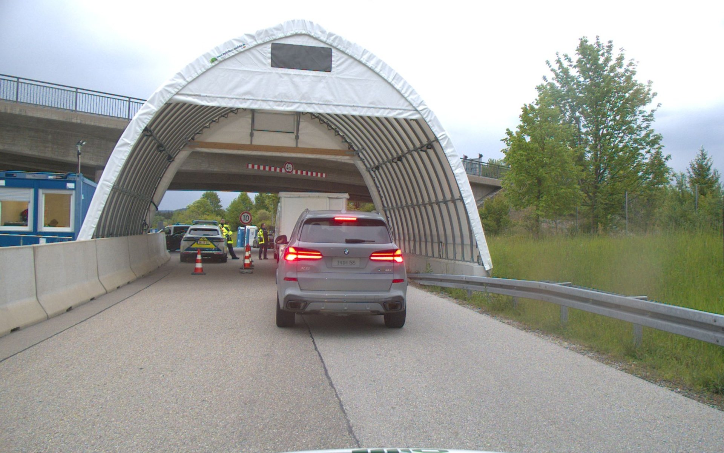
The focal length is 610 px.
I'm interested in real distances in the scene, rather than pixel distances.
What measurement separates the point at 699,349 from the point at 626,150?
24884 millimetres

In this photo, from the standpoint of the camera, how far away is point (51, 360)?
6782 mm

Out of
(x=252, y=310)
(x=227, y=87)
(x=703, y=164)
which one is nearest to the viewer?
(x=252, y=310)

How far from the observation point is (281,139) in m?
25.9

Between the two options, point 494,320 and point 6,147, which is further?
point 6,147

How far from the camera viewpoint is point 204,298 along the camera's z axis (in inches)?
503

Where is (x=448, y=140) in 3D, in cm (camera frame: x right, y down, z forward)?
(224, -216, 1687)

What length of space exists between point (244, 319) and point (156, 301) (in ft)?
10.5

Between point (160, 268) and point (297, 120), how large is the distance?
8.58 m

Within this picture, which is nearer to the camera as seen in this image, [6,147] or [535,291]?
[535,291]

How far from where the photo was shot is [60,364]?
660 cm

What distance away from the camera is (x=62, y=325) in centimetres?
927

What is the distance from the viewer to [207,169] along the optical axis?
35784 millimetres

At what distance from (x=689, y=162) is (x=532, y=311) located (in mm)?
54765

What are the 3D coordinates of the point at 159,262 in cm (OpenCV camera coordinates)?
(-745, 135, 2175)

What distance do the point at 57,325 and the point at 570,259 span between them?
1036cm

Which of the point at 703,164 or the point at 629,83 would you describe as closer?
the point at 629,83

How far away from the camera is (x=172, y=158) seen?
75.1 feet

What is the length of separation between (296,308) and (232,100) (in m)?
8.57

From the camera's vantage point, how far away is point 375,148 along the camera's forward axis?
23754 mm

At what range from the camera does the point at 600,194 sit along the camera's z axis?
1178 inches

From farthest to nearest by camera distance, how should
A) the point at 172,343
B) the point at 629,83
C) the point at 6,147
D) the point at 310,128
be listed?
the point at 629,83
the point at 6,147
the point at 310,128
the point at 172,343

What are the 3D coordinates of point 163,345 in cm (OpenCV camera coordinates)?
(-258, 148, 767)
